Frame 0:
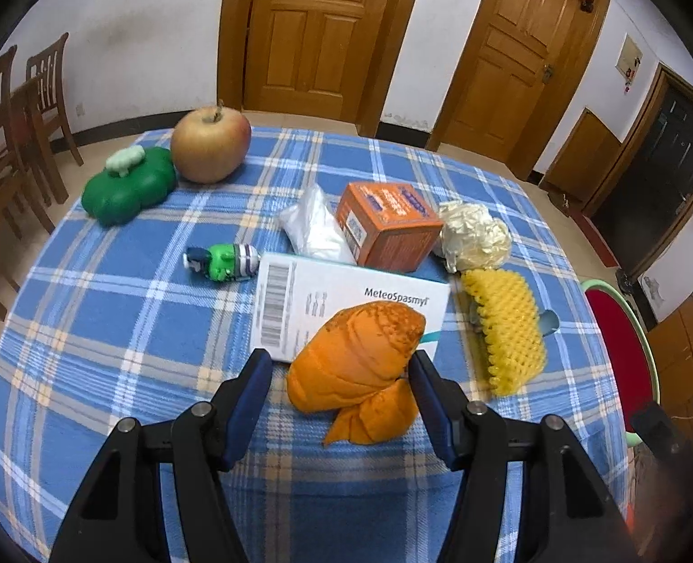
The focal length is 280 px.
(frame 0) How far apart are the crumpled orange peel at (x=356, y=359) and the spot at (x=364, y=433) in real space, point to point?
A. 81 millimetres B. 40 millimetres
B
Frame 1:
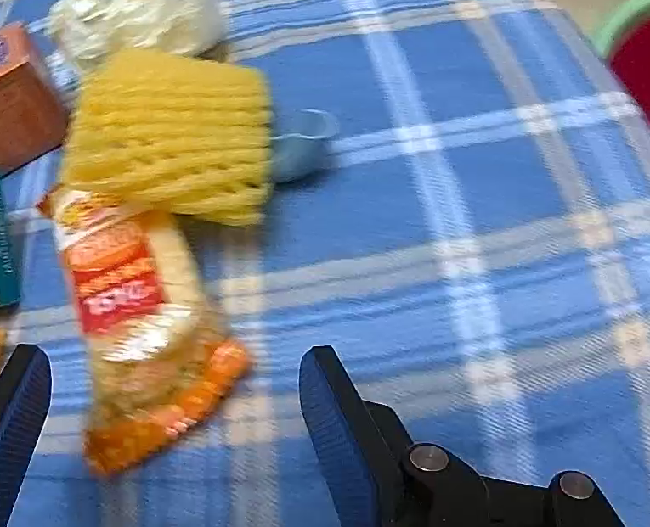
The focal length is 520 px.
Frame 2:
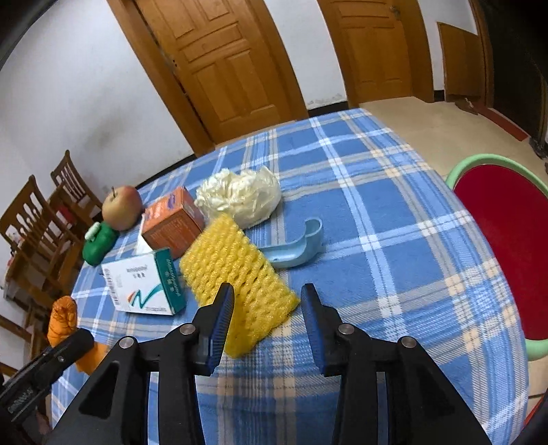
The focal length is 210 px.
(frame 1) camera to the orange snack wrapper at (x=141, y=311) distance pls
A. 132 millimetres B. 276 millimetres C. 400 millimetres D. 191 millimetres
A
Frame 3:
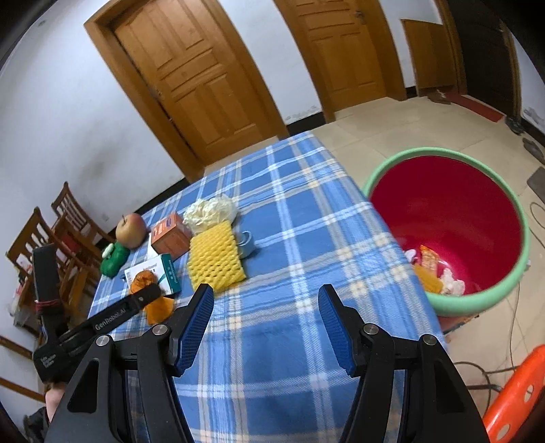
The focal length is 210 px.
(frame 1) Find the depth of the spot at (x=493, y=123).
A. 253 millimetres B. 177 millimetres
B
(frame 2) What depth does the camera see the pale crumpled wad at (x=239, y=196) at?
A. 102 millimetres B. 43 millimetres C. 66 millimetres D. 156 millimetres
D
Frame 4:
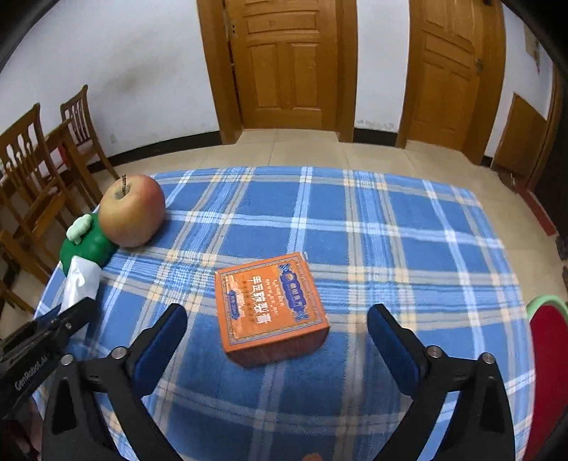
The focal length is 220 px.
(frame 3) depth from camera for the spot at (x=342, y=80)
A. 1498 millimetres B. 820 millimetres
A
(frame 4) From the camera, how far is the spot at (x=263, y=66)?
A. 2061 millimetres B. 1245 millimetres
B
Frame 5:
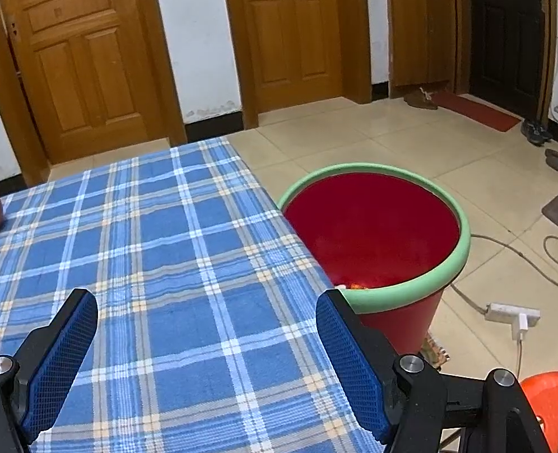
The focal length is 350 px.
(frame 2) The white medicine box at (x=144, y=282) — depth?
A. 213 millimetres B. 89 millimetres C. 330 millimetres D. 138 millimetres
D
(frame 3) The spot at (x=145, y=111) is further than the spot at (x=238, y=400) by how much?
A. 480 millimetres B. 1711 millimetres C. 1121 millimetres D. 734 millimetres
C
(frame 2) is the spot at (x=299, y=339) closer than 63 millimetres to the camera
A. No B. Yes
A
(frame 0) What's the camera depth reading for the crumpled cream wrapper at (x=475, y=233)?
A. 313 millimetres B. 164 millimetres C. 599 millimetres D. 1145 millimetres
B
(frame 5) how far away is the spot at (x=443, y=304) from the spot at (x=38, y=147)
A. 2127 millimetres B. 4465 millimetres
A
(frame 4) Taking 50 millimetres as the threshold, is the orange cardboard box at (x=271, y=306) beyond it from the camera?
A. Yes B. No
A
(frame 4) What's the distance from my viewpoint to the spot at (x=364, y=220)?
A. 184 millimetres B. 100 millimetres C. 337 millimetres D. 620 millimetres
A
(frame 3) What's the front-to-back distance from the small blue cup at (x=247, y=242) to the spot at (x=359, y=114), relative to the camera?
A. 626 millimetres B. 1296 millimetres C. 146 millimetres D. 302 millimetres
B
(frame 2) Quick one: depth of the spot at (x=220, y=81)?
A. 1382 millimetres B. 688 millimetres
A
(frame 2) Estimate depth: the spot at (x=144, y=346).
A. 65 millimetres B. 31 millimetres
A
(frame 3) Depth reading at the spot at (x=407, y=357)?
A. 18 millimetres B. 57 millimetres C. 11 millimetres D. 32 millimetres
B
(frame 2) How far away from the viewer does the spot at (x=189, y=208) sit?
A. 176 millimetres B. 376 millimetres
A
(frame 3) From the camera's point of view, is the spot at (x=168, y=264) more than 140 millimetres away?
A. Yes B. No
A
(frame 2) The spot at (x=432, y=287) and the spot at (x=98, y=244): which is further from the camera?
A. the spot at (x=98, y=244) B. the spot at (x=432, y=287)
A
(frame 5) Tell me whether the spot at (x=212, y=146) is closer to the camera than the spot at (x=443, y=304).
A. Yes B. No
A
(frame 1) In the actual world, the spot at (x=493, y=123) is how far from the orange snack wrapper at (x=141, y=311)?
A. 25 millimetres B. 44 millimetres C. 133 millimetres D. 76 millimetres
C
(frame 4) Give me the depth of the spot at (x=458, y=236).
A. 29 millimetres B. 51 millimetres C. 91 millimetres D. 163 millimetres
D
